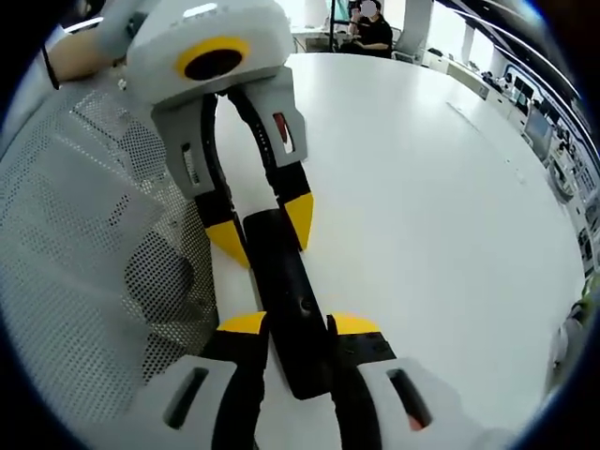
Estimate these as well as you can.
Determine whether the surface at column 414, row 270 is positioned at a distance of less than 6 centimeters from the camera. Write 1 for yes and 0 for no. 0
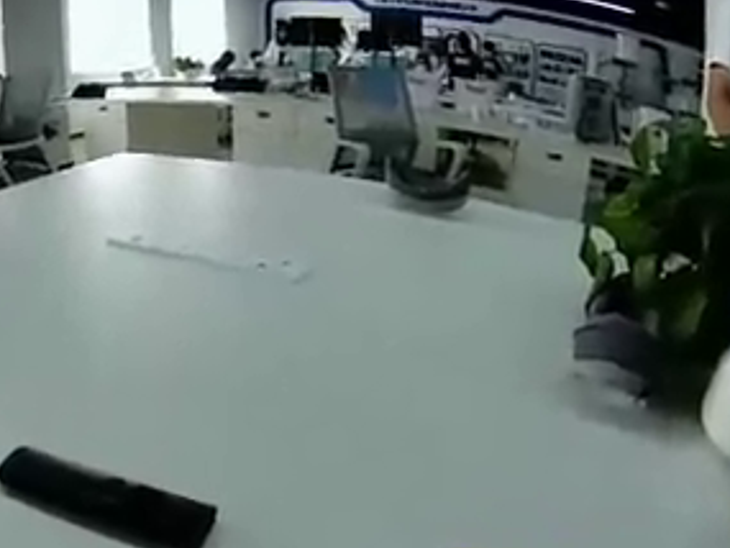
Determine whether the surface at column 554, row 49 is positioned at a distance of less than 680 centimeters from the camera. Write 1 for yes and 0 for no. 1
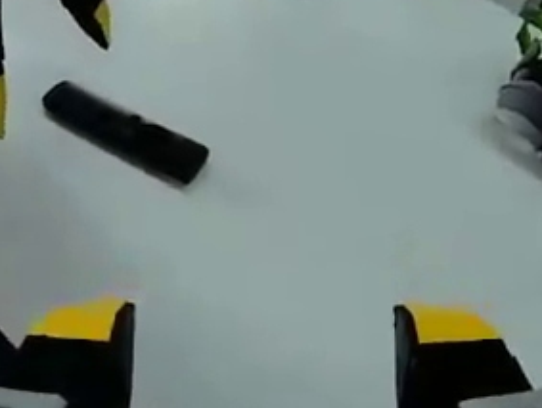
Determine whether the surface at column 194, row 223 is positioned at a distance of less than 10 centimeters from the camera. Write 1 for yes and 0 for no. 0
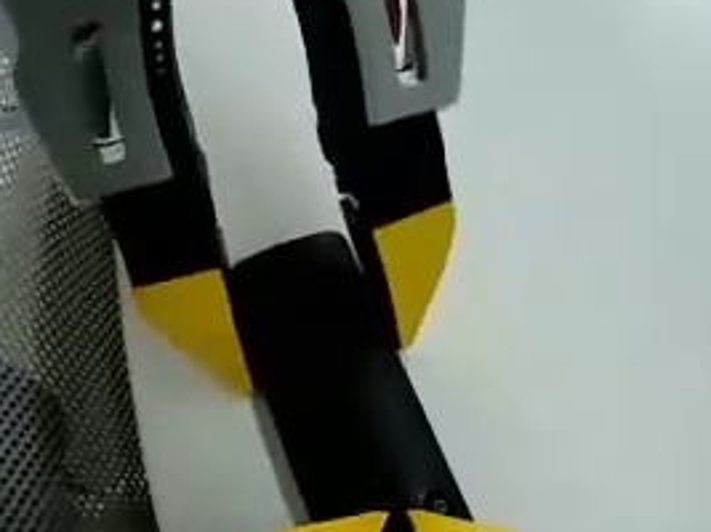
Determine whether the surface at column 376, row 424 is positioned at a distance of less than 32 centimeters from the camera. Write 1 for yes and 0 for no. 1
